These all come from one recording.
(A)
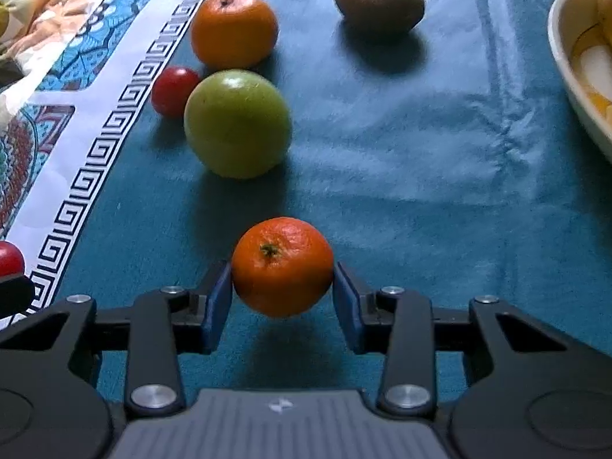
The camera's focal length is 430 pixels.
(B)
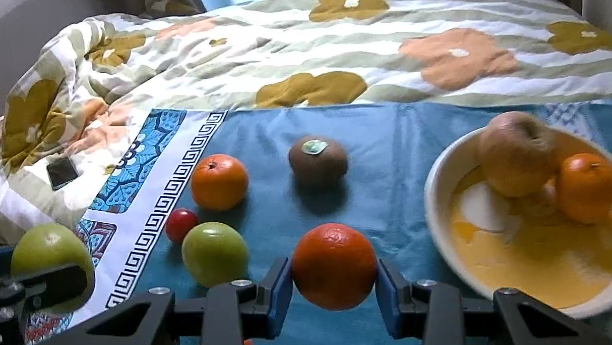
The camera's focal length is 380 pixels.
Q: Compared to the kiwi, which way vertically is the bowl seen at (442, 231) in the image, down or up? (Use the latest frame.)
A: down
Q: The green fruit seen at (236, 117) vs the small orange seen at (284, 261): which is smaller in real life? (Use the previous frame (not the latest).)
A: small orange
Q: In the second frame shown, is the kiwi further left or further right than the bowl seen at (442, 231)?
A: left
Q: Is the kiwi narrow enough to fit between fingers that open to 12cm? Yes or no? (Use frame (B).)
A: Yes.
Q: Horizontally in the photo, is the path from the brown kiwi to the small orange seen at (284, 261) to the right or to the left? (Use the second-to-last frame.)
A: left
